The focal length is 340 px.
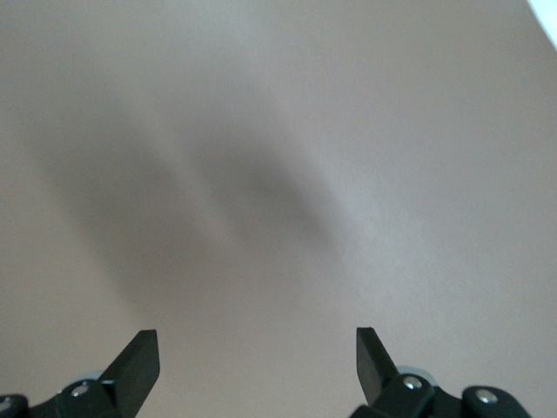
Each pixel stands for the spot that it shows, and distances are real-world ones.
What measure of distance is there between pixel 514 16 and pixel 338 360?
0.436 m

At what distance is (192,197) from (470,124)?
334mm

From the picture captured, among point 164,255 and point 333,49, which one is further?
point 164,255

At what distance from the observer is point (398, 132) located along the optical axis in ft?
1.262

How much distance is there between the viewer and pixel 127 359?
0.121 m

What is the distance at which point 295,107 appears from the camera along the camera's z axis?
398 millimetres

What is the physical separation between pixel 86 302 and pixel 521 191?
545mm

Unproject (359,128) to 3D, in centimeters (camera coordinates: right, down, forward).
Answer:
(9.1, -9.5, 39.0)

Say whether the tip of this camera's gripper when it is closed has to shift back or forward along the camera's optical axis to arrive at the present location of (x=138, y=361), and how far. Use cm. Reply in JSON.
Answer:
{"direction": "back", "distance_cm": 3.6}

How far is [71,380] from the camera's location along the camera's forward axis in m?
0.444

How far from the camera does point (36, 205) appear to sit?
442 millimetres

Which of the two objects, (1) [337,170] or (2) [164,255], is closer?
(1) [337,170]

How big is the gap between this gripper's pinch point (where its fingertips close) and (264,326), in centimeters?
26.0

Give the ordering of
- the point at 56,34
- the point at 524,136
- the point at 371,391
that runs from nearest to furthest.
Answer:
the point at 371,391
the point at 524,136
the point at 56,34

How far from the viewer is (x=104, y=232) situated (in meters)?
0.431

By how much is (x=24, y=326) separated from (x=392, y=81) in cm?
56.5

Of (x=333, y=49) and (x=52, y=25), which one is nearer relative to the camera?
(x=333, y=49)

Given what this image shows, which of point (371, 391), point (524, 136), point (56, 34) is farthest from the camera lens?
point (56, 34)

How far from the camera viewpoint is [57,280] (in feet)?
1.447

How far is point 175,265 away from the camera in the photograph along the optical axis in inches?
16.59

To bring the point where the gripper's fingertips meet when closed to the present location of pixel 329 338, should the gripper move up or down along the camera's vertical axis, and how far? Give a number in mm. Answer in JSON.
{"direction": "down", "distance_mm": 93}

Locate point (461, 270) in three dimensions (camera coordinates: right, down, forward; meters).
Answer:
(0.206, 0.068, 0.381)

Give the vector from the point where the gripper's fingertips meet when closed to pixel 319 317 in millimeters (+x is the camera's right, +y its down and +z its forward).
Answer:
(58, 68, 238)

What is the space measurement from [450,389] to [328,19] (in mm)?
453

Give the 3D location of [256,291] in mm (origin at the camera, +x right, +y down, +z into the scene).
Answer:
(-30, 98, 410)

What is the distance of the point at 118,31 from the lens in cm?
42.1

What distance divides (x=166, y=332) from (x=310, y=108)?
0.329 meters
